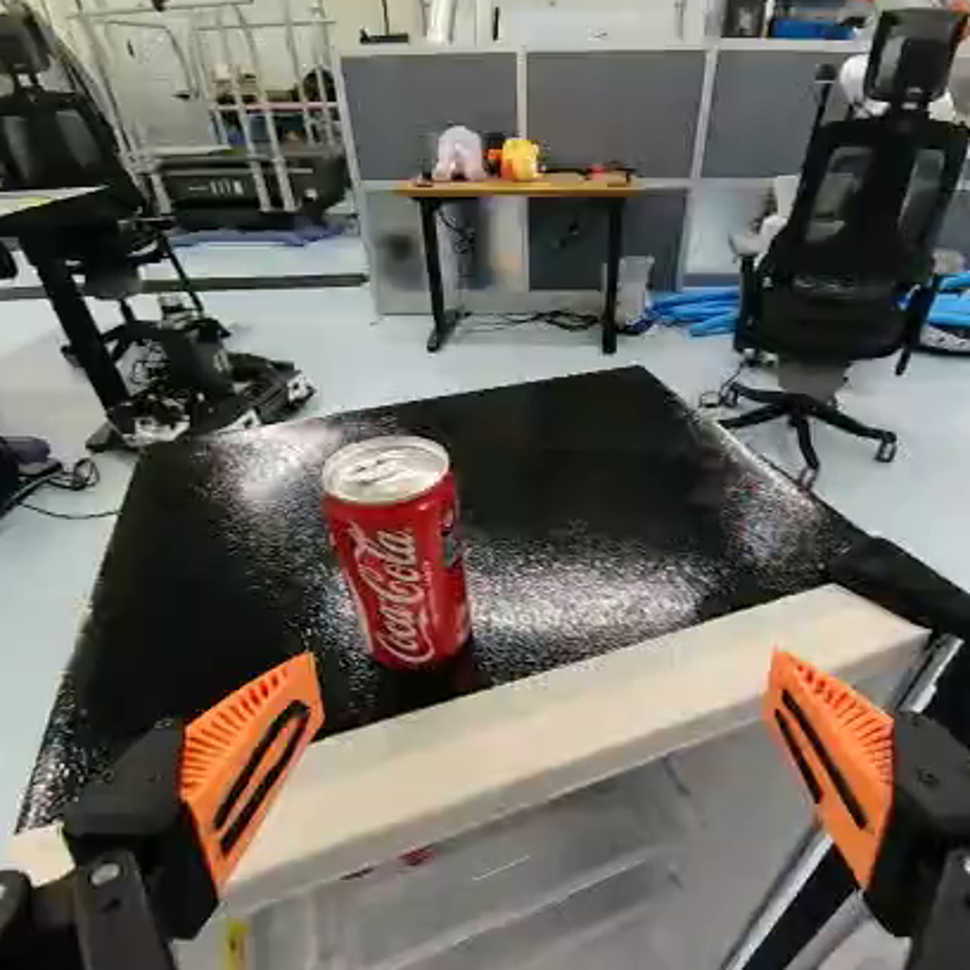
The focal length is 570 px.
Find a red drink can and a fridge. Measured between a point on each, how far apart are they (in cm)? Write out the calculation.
Red drink can: at (392, 563), depth ≈ 24.2 cm
Fridge: at (563, 485), depth ≈ 41.8 cm
Gap across the image ≈ 9.6 cm
Depth gap = 41.8 - 24.2 = 17.6 cm
Total distance = √(gap across the image² + depth gap²) = √(9.6² + 17.6²) = 20.0 cm
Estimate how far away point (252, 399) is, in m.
2.084
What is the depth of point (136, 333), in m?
2.623
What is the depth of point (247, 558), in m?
0.358
